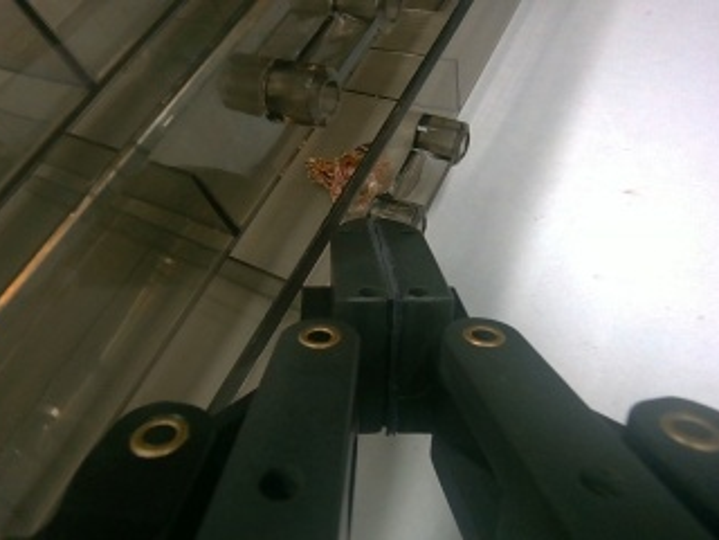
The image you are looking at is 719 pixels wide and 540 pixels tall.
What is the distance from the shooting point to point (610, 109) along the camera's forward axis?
136 mm

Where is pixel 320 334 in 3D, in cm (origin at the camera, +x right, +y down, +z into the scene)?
(-0.6, 1.0, 7.5)

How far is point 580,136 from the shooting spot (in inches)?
5.29

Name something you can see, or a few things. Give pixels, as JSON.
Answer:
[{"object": "small clear knob", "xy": [398, 210]}]

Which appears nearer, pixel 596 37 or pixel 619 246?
pixel 619 246

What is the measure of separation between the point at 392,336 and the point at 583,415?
0.101ft

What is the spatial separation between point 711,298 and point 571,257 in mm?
29

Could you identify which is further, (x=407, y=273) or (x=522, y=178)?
(x=522, y=178)

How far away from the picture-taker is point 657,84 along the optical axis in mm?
137

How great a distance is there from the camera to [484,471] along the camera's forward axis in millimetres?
64

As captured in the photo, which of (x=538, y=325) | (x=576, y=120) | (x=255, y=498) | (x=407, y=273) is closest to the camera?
(x=255, y=498)

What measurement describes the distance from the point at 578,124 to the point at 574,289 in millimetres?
51

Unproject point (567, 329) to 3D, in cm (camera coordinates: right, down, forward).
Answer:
(4.6, 1.3, 11.0)

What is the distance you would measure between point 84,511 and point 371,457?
68 mm

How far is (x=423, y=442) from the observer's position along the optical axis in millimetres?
106

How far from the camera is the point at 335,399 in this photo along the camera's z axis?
61 mm

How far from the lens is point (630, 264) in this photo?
0.114 metres

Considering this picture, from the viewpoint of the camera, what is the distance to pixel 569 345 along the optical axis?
0.356ft
